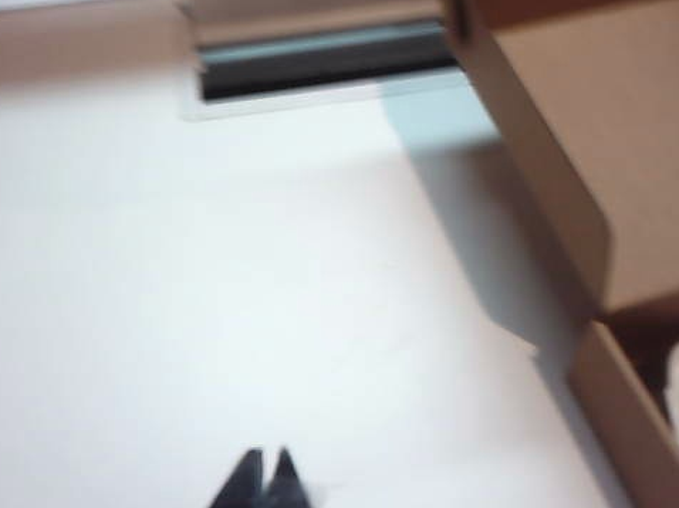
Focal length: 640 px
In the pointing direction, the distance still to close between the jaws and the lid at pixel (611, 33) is 33.0 centimetres.
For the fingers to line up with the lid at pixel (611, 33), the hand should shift 17.4 centimetres right.
